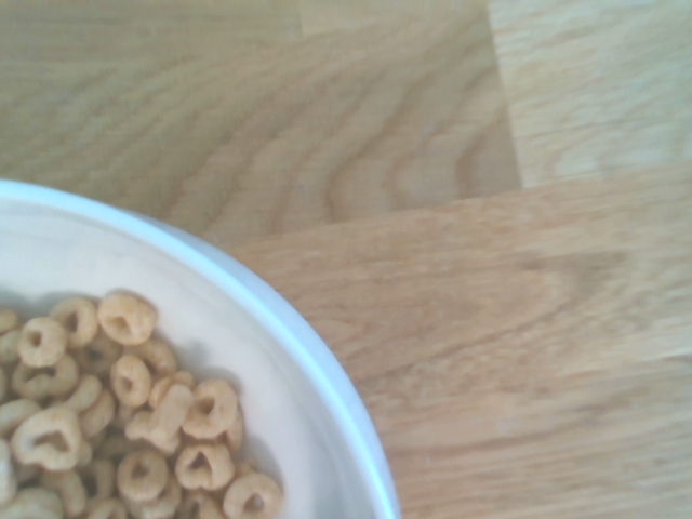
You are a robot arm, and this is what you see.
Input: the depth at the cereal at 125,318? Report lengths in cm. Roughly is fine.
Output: approx. 15 centimeters
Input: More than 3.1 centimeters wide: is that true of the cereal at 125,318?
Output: no
